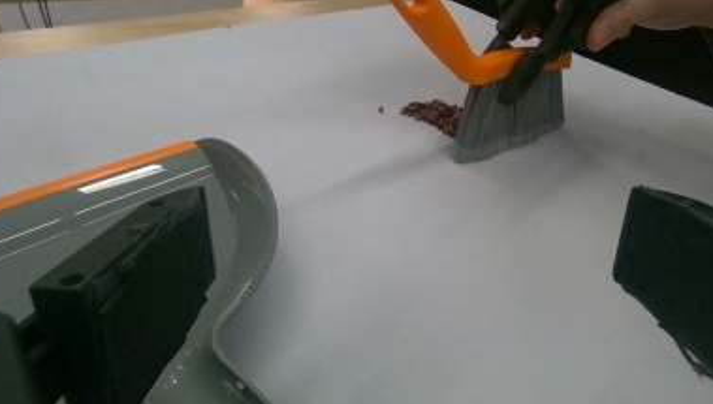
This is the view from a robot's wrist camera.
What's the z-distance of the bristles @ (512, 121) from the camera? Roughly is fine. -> 33 centimeters
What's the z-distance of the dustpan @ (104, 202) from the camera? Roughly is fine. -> 22 centimeters
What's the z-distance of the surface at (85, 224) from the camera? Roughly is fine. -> 21 centimeters
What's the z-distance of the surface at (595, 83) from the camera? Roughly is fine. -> 48 centimeters
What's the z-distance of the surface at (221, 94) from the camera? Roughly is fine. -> 33 centimeters
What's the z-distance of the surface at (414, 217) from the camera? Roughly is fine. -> 25 centimeters
